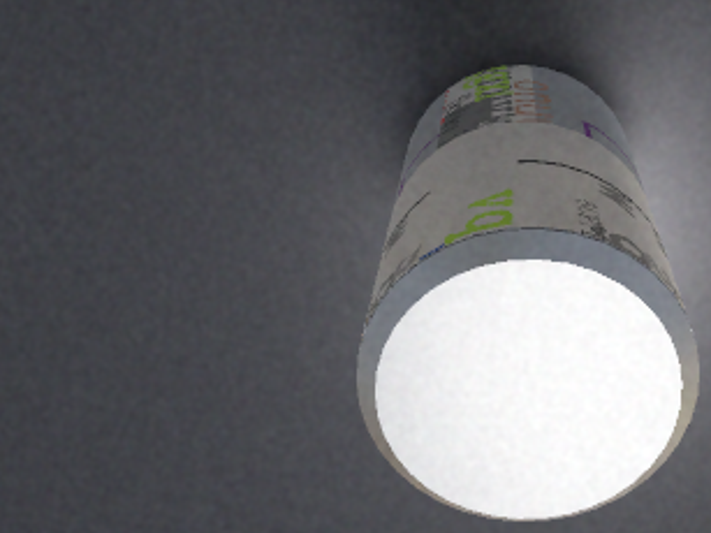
> Pixel [35, 84] vs the can at pixel [524, 307]: is the first one nearer the camera?
A. Yes B. No
B
> i need the depth for pixel [561, 316]
A. 9 cm B. 35 cm C. 18 cm D. 4 cm
C
> does pixel [137, 251] sit further than 60 cm away from the lens
A. No B. Yes
A
> For this image, determine the depth of pixel [142, 492].
A. 24 cm B. 36 cm C. 85 cm D. 56 cm
B
> What distance separates pixel [434, 506] from the camera?
A. 16 cm B. 74 cm C. 35 cm D. 8 cm
C
